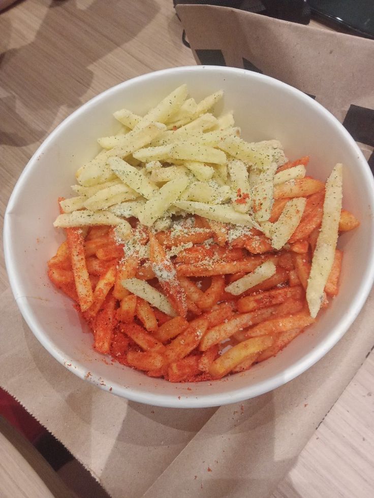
If I'm looking through this camera, how far away is the pile of fries? [mm] 236 mm
Tell me if the pale yellow french fry seen at (326, 241) is beyond 300 mm from the camera. no
Distance of the pale yellow french fry seen at (326, 241) relative to the point at (295, 184)? [mm] 35 mm
